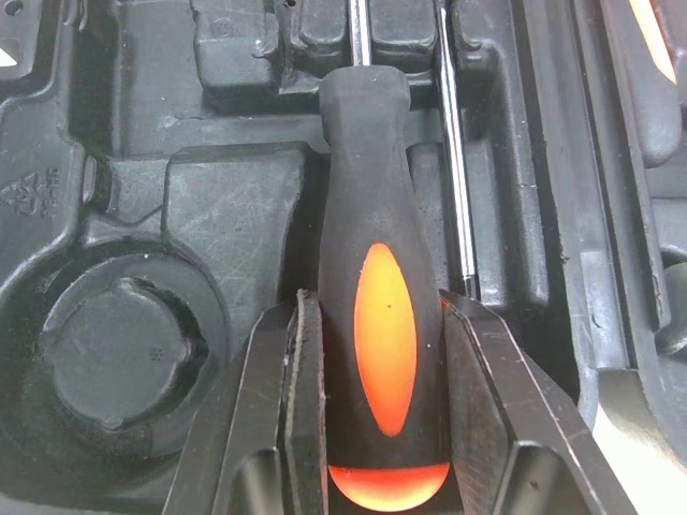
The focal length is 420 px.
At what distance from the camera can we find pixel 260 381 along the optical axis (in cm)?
6.5

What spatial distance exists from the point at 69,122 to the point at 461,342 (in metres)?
0.110

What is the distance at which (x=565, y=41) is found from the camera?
0.331 feet

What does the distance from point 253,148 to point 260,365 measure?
6.0cm

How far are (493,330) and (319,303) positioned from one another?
3.4cm

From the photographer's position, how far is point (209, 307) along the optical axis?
10.0 cm

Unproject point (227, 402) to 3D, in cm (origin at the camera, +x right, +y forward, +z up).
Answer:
(-1.7, 6.2, -2.2)

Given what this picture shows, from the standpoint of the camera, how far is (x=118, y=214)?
109mm

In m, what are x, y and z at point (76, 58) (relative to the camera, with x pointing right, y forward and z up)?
(-0.073, 0.116, 0.054)

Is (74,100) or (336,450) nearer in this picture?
(336,450)

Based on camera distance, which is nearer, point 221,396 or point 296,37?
point 221,396

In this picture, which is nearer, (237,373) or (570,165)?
(237,373)

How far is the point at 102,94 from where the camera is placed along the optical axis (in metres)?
0.124

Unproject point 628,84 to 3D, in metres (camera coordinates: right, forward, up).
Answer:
(0.067, 0.099, 0.040)

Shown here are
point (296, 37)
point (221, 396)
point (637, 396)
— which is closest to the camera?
point (221, 396)

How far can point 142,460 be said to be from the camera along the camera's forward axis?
92mm

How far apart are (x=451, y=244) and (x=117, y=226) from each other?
84 millimetres

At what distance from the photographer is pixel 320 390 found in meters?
0.067

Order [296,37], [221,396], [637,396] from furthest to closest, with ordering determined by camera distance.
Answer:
1. [296,37]
2. [637,396]
3. [221,396]

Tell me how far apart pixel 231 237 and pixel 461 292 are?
0.056 meters

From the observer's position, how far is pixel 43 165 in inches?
4.15

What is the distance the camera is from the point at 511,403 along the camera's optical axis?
6.1 cm
